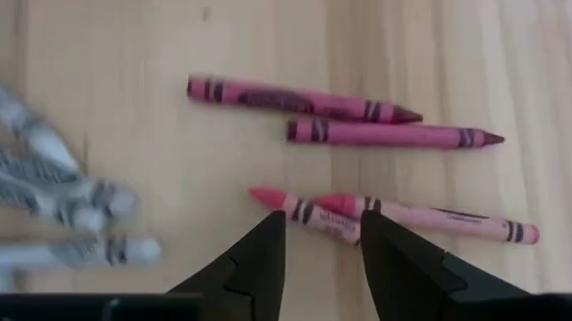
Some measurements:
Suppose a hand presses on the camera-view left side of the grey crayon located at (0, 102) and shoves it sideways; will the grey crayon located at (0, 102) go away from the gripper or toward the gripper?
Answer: toward the gripper
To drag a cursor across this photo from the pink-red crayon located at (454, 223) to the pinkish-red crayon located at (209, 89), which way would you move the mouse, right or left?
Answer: left
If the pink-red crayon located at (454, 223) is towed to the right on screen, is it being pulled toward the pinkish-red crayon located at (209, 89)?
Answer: no
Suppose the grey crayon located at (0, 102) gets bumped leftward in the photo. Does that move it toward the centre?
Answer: no
